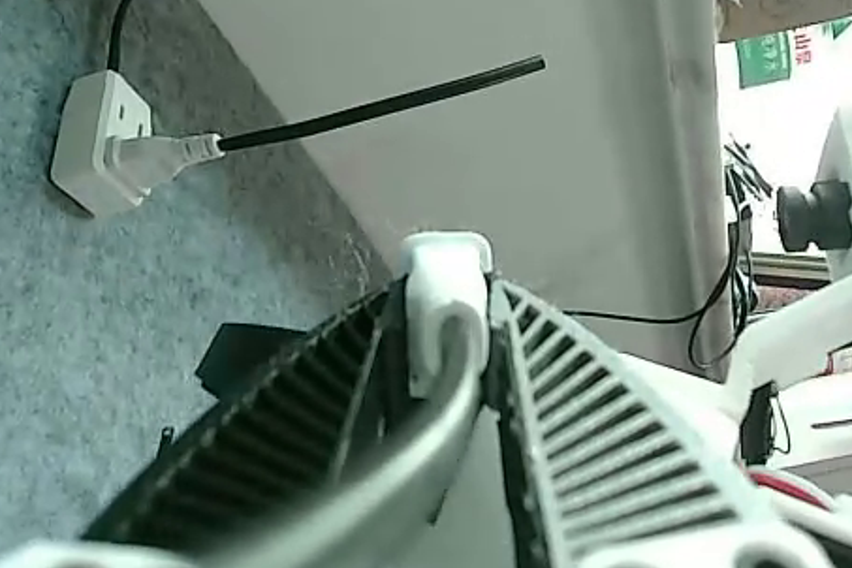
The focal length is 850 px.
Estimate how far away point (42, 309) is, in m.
0.281
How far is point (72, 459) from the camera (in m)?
0.275
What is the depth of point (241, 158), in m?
0.472
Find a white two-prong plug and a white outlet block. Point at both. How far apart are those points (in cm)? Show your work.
White two-prong plug: at (110, 160), depth ≈ 30.6 cm
White outlet block: at (102, 111), depth ≈ 30.8 cm
Gap across the image ≈ 1.8 cm
Depth gap = 30.8 - 30.6 = 0.2 cm
Distance = √(gap across the image² + depth gap²) = √(1.8² + 0.2²) = 1.8 cm
